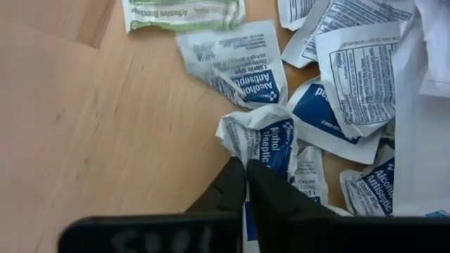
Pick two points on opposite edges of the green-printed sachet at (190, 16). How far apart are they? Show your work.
Actual size ≈ 5.4 cm
Opposite edges: (124, 16), (244, 16)
Size in the image = 244 − 124 = 120 px
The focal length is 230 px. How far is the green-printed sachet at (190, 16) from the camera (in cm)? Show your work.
Distance = focal length × actual size / size in the image = 230 × 5.4 / 120 = 10.3 cm
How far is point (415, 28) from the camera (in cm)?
8.2
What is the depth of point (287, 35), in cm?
11.3
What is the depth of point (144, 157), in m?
0.10
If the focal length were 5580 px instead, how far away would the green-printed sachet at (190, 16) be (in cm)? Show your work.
Distance = focal length × actual size / size in the image = 5580 × 5.4 / 120 = 251.1 cm
